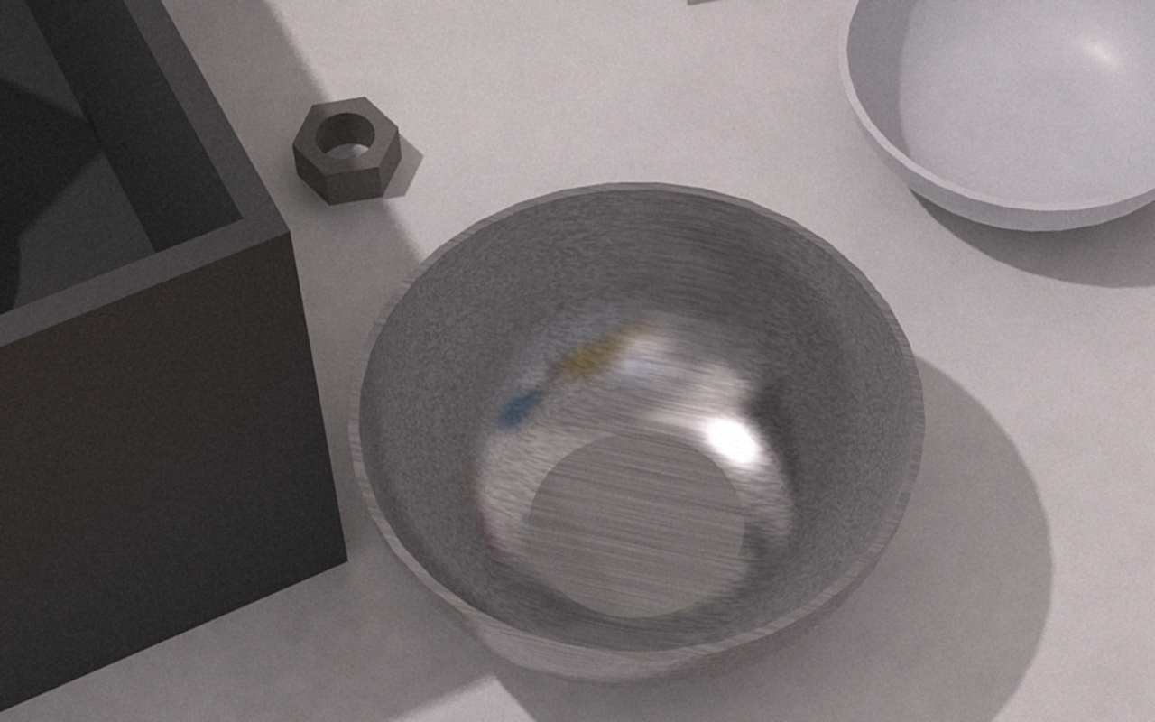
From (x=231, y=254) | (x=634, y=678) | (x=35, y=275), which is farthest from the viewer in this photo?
(x=35, y=275)

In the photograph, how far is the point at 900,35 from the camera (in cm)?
93.8

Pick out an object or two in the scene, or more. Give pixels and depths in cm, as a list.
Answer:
- bowl (636, 432): 86.0 cm

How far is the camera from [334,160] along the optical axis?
2.988 feet

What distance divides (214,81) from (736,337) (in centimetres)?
22.7

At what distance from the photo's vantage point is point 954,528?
2.762ft

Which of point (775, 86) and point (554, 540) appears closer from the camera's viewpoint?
point (554, 540)

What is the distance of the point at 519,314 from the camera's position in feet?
2.794

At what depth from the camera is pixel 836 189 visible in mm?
921

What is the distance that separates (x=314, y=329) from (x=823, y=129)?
0.194 meters

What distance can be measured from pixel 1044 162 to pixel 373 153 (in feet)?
0.760

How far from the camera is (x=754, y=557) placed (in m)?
0.831

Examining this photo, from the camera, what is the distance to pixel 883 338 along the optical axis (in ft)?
2.650

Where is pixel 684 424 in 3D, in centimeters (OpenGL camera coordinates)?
(3.5, -2.1, -86.0)

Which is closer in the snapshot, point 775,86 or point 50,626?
point 50,626

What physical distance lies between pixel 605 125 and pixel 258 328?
0.808 ft

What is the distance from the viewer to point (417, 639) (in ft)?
2.699

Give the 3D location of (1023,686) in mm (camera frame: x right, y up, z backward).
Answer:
(136, -99, -809)
